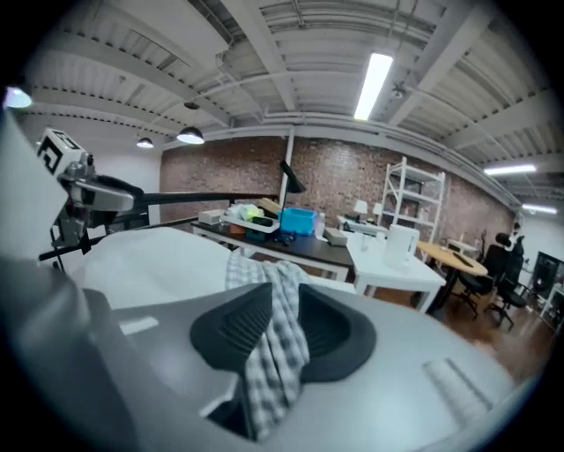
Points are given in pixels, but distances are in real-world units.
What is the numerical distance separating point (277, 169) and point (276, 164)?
110mm

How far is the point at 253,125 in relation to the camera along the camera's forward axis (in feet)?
9.919

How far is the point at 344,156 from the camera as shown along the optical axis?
2510 millimetres

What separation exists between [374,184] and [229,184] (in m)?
3.516

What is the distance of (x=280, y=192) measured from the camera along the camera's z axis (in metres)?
3.038

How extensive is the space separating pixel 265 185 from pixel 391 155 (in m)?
2.923

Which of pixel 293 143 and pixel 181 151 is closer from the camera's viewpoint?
pixel 293 143

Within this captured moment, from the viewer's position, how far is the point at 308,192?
283.9 centimetres

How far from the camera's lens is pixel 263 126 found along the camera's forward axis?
2.733 metres

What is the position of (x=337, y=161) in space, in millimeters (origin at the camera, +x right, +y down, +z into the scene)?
(1133, -1231, 2571)

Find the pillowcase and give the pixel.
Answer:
(277, 353)

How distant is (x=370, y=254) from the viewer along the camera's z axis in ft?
2.524

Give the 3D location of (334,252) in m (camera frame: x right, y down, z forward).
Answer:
(0.316, 0.203, 0.781)

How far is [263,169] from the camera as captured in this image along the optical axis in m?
3.077

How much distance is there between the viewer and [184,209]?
4.176 m

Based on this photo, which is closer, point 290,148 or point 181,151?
point 290,148

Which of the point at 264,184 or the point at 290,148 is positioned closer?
the point at 290,148

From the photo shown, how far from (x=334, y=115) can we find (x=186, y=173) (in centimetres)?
475.6
